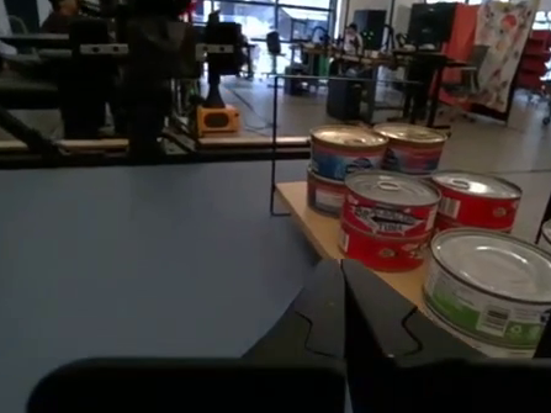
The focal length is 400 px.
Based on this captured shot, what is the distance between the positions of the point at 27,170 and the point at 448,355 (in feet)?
2.37

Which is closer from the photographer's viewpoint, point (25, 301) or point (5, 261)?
point (25, 301)

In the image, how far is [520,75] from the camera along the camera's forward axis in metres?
4.91

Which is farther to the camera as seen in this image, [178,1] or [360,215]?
[178,1]

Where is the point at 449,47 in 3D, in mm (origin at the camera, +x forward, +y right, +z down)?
(4876, 2178, -1988)

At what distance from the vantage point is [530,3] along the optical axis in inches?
177.76

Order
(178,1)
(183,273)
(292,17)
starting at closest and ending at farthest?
(183,273)
(178,1)
(292,17)

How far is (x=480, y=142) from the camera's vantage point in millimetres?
4420

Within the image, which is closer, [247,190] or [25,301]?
[25,301]

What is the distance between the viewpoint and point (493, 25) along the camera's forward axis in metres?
4.80

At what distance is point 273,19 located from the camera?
423.0cm

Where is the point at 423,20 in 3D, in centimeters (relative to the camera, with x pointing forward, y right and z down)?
(445.6, 168.9, -211.9)

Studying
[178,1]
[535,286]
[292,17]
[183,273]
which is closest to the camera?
[535,286]

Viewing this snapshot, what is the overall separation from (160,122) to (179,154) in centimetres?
6.3

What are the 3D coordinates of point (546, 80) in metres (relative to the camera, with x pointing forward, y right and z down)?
(4.673, 3.312, -1.534)

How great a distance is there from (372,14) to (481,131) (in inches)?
77.69

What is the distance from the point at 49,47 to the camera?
1098 mm

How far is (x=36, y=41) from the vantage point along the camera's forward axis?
1.10 metres

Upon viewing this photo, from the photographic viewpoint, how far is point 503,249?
9.80 inches

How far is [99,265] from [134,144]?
0.33m

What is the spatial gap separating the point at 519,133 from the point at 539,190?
2079mm

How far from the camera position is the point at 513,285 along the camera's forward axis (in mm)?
213

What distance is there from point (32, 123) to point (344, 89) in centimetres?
397.0
